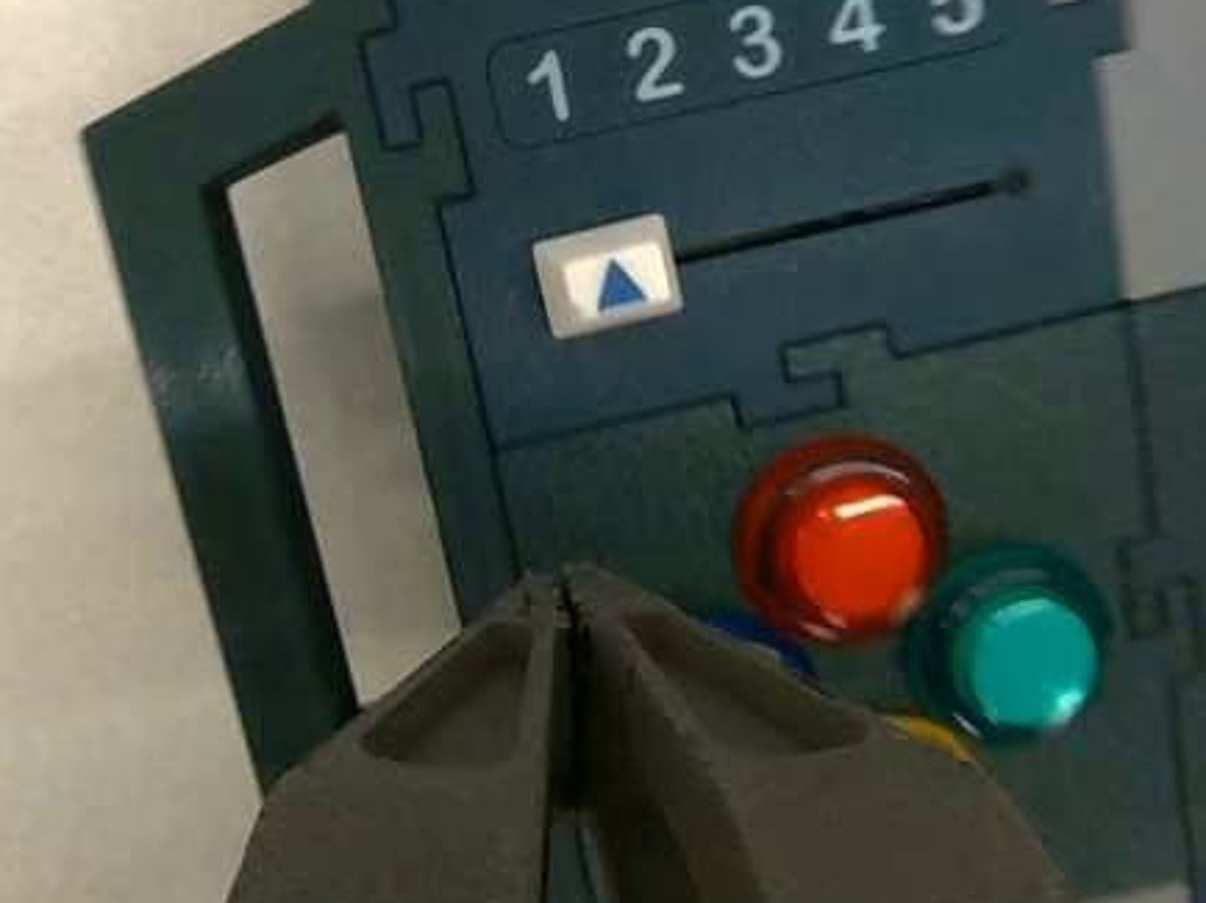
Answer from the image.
Input: To make the bottom slider bump the red button at (837, 540) by a sideways shove, should the shove go leftward or rightward, as the camera sees it?
Output: Rightward
Input: Working right-to-left across the frame, which of the bottom slider and the red button at (837, 540) gets handled last, the red button at (837, 540) or the bottom slider?
Output: The bottom slider
